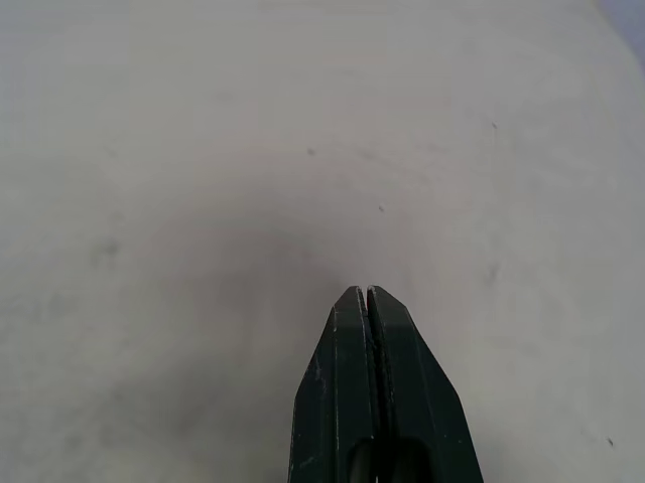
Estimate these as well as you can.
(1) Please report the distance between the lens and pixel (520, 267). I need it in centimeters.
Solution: 14.2 centimeters
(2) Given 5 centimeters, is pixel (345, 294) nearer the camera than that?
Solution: No
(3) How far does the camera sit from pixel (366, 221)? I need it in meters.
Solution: 0.141 meters
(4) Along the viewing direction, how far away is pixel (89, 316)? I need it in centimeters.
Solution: 10.9 centimeters
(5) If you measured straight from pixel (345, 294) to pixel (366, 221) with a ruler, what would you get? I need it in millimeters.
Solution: 53 millimeters
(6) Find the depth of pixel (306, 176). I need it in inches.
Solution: 5.8 inches
